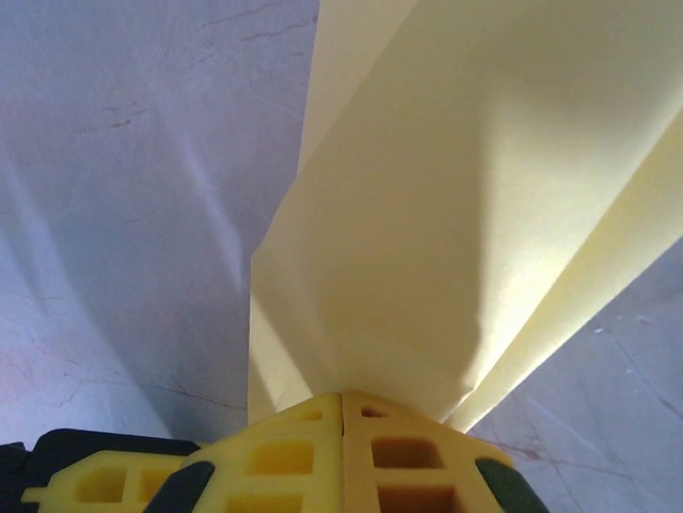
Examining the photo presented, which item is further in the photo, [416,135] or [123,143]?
[123,143]

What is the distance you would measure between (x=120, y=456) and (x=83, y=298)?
6.5cm

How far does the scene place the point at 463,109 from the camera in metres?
0.066

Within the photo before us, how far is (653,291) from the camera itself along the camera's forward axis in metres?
0.060

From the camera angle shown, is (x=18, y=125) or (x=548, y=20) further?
(x=18, y=125)

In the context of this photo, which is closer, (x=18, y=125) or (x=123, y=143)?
(x=123, y=143)

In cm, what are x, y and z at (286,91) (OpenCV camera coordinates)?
(-1.0, -3.4, 8.6)

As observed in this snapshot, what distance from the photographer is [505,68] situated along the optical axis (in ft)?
0.203

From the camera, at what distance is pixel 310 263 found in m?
0.088

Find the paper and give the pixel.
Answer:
[427,203]

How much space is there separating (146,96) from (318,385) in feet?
0.278

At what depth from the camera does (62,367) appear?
0.550ft

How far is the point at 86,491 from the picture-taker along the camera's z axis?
3.79 inches

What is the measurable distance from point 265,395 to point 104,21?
107 millimetres

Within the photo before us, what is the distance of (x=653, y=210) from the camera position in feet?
0.190

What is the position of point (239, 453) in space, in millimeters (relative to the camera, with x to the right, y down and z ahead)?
(-16, 31, 67)

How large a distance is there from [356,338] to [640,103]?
0.059 metres

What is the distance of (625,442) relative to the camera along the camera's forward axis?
0.066 m
